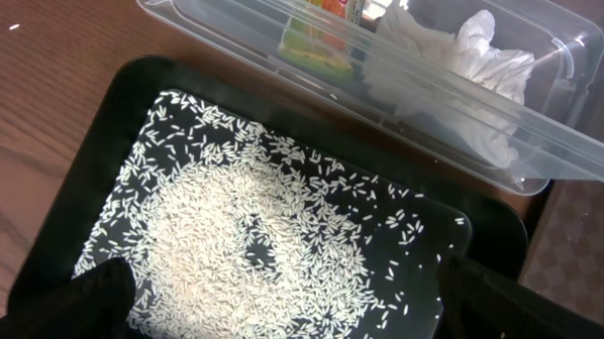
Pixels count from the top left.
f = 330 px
[request] Given the gripper's current pointing direction, how far ahead of the fingertips is the black tray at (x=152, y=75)?
[reply] About 15.0 centimeters.
[request] Sideways and up-down adjustment to point the claw at the black tray?
[reply] About 8.7 centimeters left and 2.6 centimeters up.
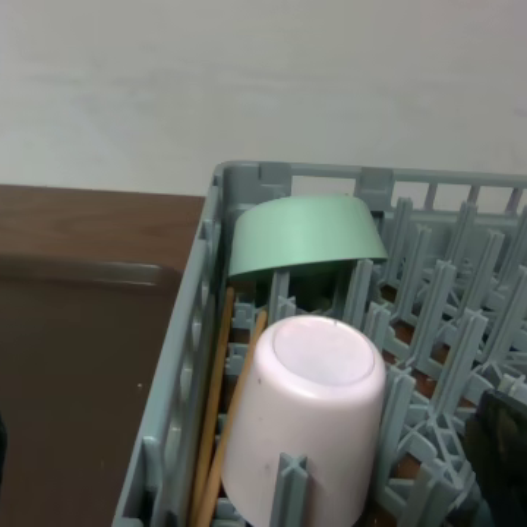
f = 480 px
[request] Given the gripper's current pointing direction, how far ahead of the fingertips is the mint-green bowl at (x=299, y=232)?
[reply] About 21.8 centimeters.
[request] Sideways and up-down adjustment to point the claw at the chopstick at (x=208, y=498)?
[reply] About 1.0 centimeters left and 13.6 centimeters down.
